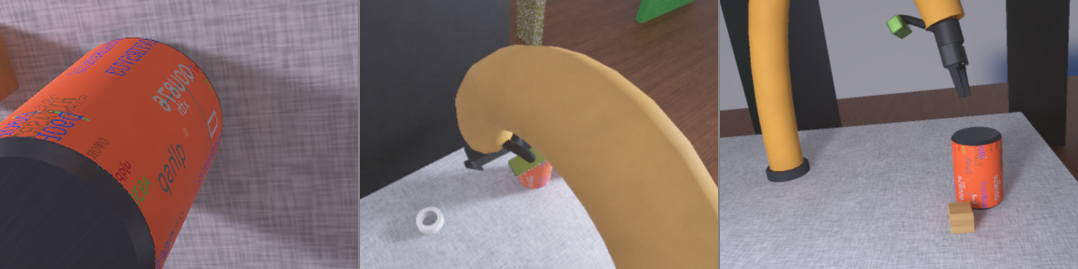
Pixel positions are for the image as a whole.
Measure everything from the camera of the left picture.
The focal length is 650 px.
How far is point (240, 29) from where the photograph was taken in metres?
0.268

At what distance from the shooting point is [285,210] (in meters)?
0.298

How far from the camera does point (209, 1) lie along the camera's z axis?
0.874ft

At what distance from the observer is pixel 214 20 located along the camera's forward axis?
0.883ft
